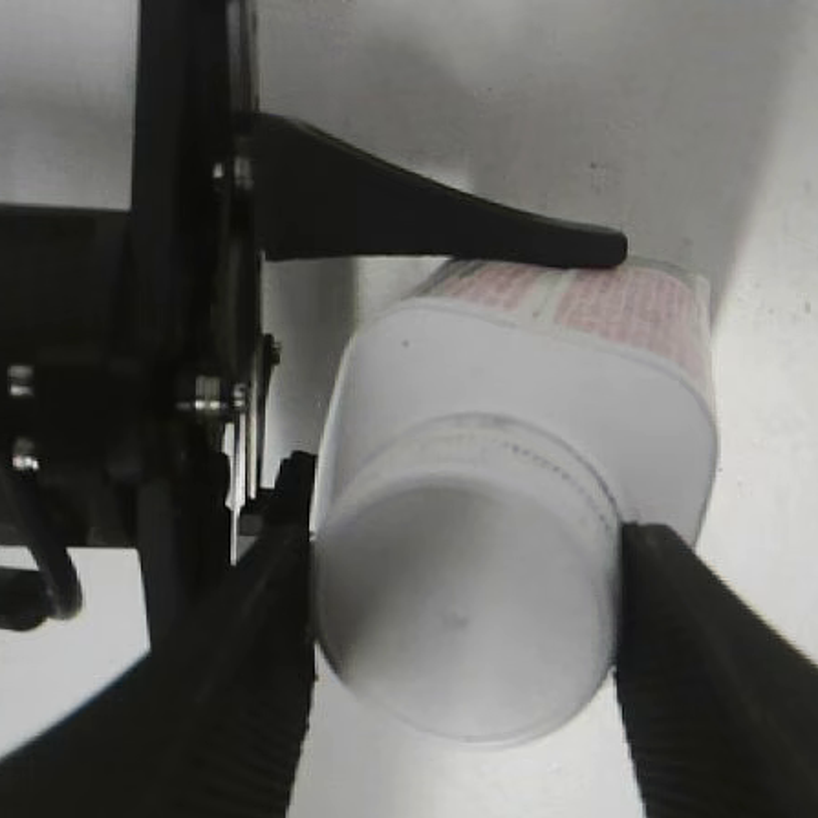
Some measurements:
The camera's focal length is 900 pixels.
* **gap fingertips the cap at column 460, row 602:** 1 cm
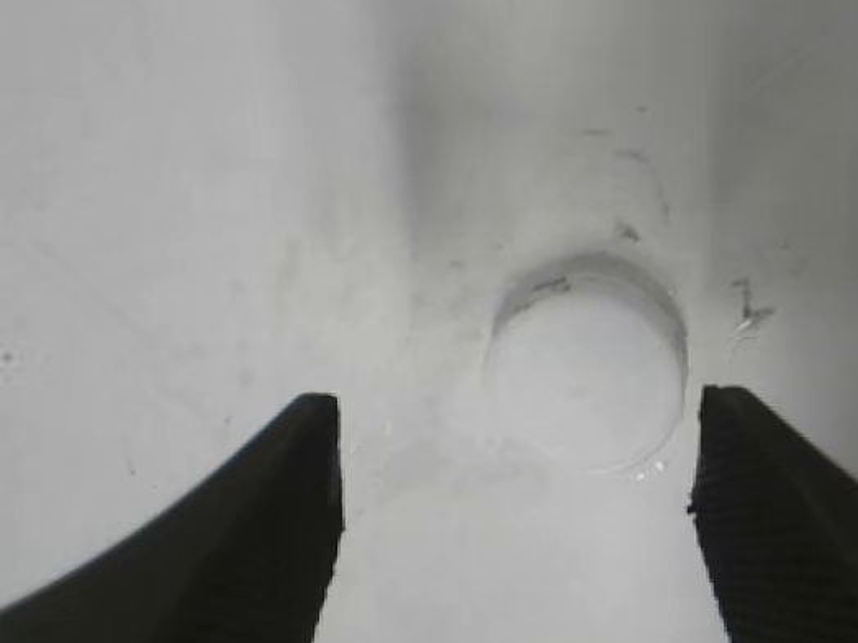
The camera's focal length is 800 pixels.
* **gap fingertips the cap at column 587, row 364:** 3 cm
